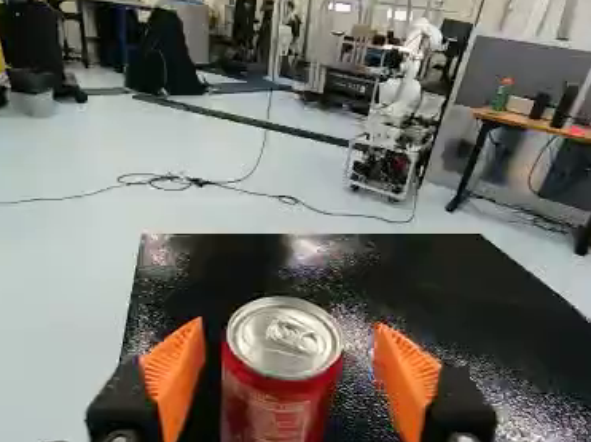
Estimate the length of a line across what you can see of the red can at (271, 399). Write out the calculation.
Real size ~ 6.1 cm
Endpoints: (222, 398), (330, 401)
Size in the image = sqrt((330 - 222)**2 + (401 - 398)**2) = 108 px
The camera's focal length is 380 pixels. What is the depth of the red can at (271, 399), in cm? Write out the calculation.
Depth = focal length * real size / size in the image = 380 * 6.1 / 108 = 21.5 cm
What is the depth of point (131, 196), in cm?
233.2
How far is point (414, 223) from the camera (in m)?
2.639
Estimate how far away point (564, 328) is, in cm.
39.5
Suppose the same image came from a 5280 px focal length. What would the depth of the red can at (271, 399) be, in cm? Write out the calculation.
Depth = focal length * real size / size in the image = 5280 * 6.1 / 108 = 298.2 cm
